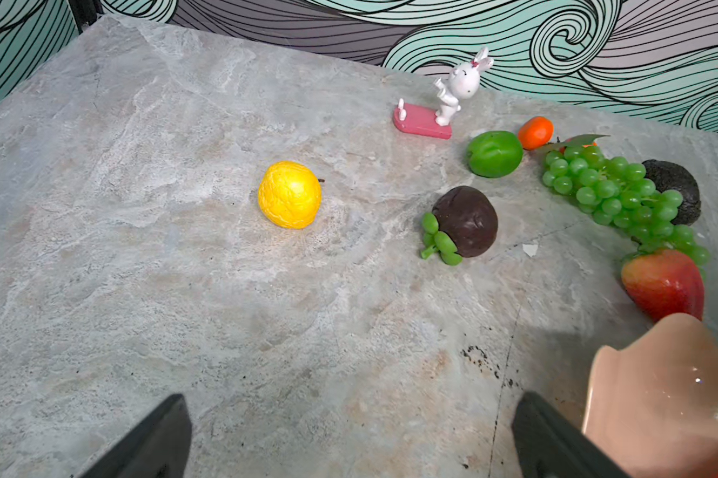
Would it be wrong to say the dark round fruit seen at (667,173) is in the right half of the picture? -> no
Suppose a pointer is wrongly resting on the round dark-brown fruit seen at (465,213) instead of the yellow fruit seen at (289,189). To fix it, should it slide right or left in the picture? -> left
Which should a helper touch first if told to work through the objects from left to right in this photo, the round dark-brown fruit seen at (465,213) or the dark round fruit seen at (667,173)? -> the round dark-brown fruit
